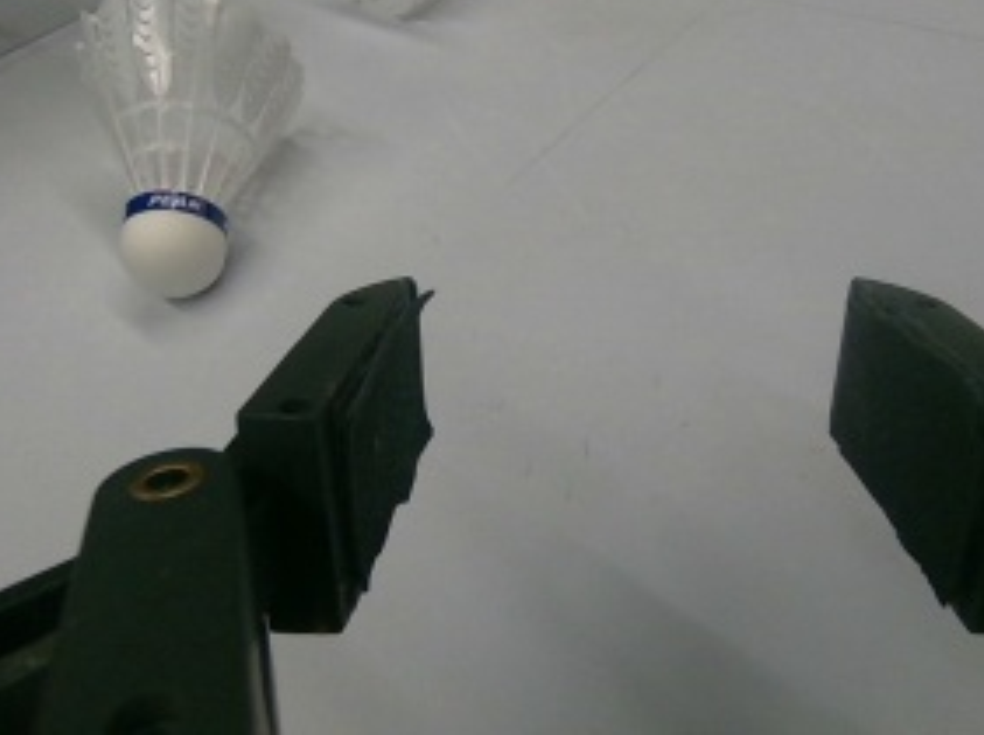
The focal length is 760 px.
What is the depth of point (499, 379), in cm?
17.3
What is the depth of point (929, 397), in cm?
8.3
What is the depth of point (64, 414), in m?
0.183
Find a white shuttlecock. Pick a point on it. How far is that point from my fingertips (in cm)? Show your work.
Where the fingertips would meet: at (629, 373), depth ~ 11.2 cm
White shuttlecock: at (190, 71), depth ~ 20.7 cm
Forward = object depth - fingertip depth = 20.7 - 11.2 = 9.5 cm
Right of the fingertips ~ -11.2 cm
Down from the fingertips ~ -7.5 cm
Distance = sqrt(forward**2 + right**2 + down**2) = sqrt(9.5**2 + (-11.2)**2 + (-7.5)**2) = 16.5 cm
